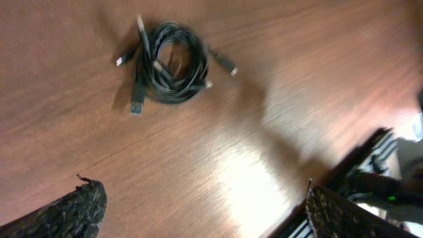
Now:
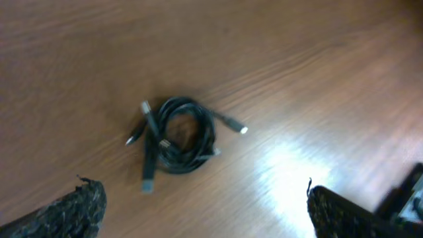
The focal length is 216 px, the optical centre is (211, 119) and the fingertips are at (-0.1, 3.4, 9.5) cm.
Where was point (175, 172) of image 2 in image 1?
[165, 101]
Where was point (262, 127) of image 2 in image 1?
[252, 71]
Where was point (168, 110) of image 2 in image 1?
[163, 35]
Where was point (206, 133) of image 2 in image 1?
[199, 64]
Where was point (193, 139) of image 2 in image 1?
[184, 70]
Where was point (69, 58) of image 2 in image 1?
out of view
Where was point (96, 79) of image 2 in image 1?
out of view
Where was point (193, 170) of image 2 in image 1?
[183, 102]
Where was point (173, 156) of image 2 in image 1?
[165, 81]
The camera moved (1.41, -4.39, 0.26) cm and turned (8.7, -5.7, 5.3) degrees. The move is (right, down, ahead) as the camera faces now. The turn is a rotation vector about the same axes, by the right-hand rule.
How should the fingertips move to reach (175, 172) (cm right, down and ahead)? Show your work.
Match in image 1: (165, 101)
Lens distortion: small
Corrected for the turn = (165, 101) rotated by (-8.7, 5.7, -5.3) degrees = (187, 137)
Disparity in y = 137 − 172 = -35 px
Pixels from centre = 137 − 119 = 18 px
Depth = (focal length × move down − pixels from centre × move ahead) / disparity = (216 × (-4.39) − 18 × 0.26) / (-35) = (-948.24 − 4.68) / (-35) = -952.92 / (-35) = 27.2 cm
Right of the camera = (x − centre x) × depth / focal length = (175 − 211) × 27.2 / 216 = -4.5 cm
Down from the camera = (y − centre y) × depth / focal length = (172 − 119) × 27.2 / 216 = 6.7 cm
Offset = (right, down, depth) − fingertips = (-4.5, 6.7, 27.2) − (-0.1, 3.4, 9.5) = (-4.4, 3.3, 17.7) cm
Between the fingers? no
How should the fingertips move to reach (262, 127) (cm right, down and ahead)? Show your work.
Match in image 1: (252, 71)
Lens distortion: small
Corrected for the turn = (252, 71) rotated by (-8.7, 5.7, -5.3) degrees = (270, 99)
Disparity in y = 99 − 127 = -28 px
Pixels from centre = 99 − 119 = -20 px
Depth = (focal length × move down − pixels from centre × move ahead) / disparity = (216 × (-4.39) − (-20) × 0.26) / (-28) = (-948.24 − (-5.2)) / (-28) = -943.04 / (-28) = 33.7 cm
Right of the camera = (x − centre x) × depth / focal length = (262 − 211) × 33.7 / 216 = 8.0 cm
Down from the camera = (y − centre y) × depth / focal length = (127 − 119) × 33.7 / 216 = 1.2 cm
Offset = (right, down, depth) − fingertips = (8.0, 1.2, 33.7) − (-0.1, 3.4, 9.5) = (8.1, -2.2, 24.2) cm
Between the fingers? no
